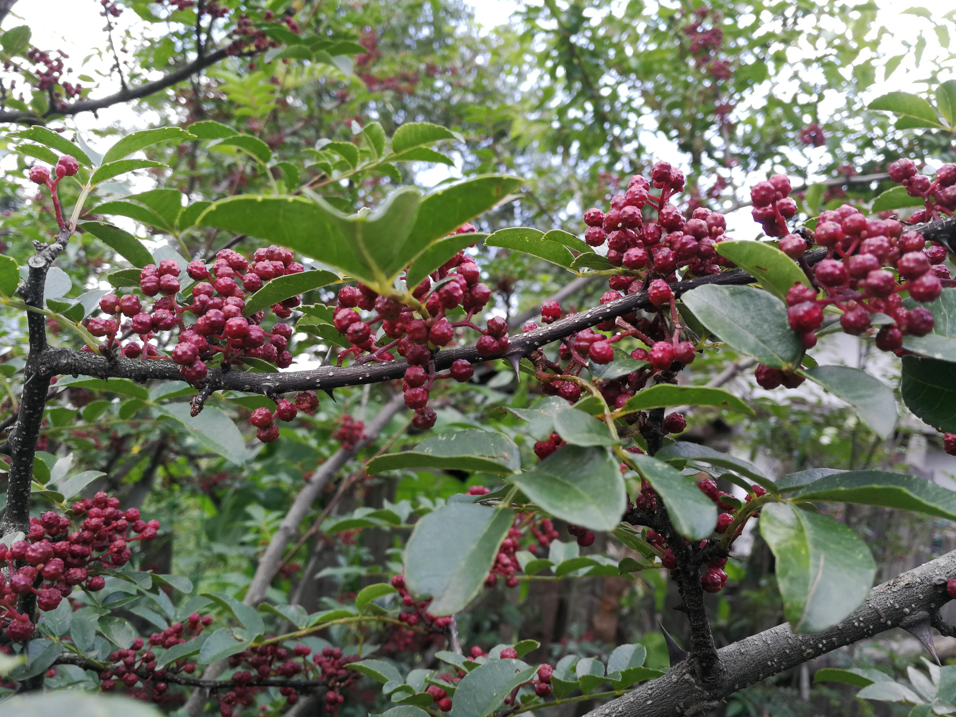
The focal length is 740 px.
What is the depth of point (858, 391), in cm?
14.4
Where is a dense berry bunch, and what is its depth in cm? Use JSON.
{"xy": [421, 328], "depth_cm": 16.2}
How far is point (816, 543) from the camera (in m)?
0.137
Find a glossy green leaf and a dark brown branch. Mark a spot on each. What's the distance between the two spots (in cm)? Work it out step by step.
Glossy green leaf: pixel (455, 453), depth ≈ 15.1 cm
Dark brown branch: pixel (376, 370), depth ≈ 17.7 cm
Difference in the image plane ≈ 2.6 cm
Depth difference = 17.7 - 15.1 = 2.6 cm
Distance = sqrt(difference in the image plane^2 + depth difference^2) = sqrt(2.6^2 + 2.6^2) = 3.7 cm
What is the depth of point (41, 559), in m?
0.216
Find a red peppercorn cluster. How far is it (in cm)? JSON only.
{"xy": [206, 309], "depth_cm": 19.2}
